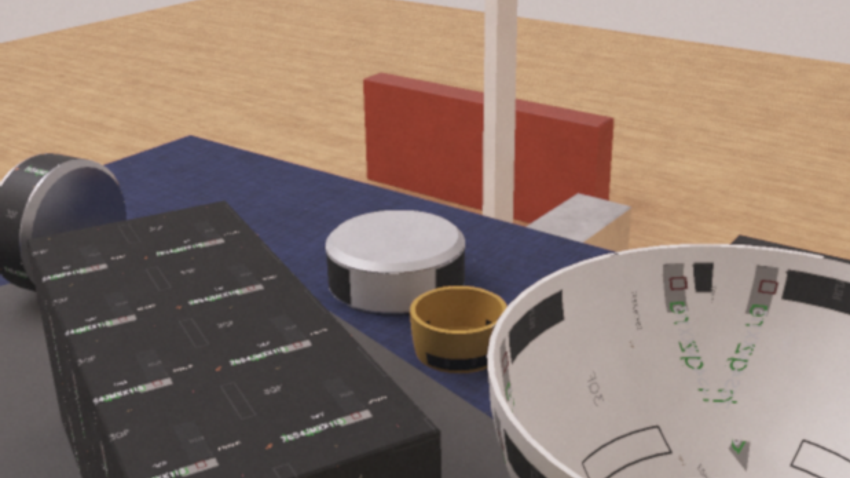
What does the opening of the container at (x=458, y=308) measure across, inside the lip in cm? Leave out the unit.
4.8
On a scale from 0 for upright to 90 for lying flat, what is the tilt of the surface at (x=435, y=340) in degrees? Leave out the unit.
2
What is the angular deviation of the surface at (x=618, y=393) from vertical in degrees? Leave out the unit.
30
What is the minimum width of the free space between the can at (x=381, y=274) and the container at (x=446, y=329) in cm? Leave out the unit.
1.7
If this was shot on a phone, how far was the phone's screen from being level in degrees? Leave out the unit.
65
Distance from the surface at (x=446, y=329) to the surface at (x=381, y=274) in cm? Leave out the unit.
6.9
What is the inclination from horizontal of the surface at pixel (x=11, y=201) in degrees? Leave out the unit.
49
